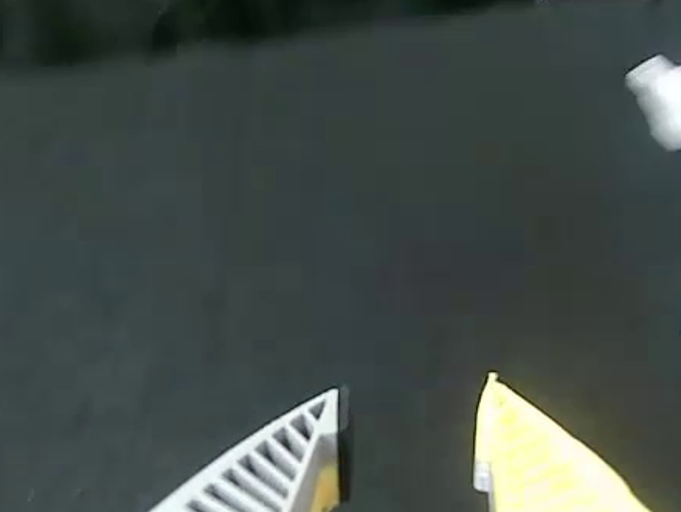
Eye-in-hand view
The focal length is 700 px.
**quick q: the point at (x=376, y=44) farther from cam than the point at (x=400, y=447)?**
yes

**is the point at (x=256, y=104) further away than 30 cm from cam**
yes

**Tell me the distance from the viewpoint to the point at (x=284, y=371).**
27.3 cm

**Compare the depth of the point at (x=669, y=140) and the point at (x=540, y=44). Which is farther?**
the point at (x=540, y=44)

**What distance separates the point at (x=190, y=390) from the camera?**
27.5 cm

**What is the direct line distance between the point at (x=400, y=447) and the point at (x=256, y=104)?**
20.6 cm

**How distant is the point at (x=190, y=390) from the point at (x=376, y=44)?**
22.0 cm

